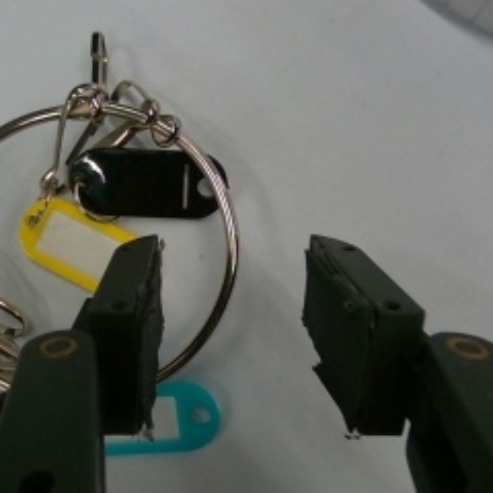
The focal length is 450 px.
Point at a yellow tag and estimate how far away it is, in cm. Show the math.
Position in the image: (70, 243)
Endpoints: (56, 272), (84, 217)
Span in pixels = sqrt((84 - 56)**2 + (272 - 217)**2) = 62 px
True span ~ 2.0 cm
Distance from the camera = focal length * true span / span in pixels = 450 * 2.0 / 62 = 14.5 cm
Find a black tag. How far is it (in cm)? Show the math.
Position in the image: (134, 181)
Endpoints: (74, 182), (200, 182)
Span in pixels = 200 - 74 = 126 px
True span ~ 3.8 cm
Distance from the camera = focal length * true span / span in pixels = 450 * 3.8 / 126 = 13.6 cm
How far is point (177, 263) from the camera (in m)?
0.142
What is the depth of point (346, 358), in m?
0.080
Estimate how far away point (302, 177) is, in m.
0.142
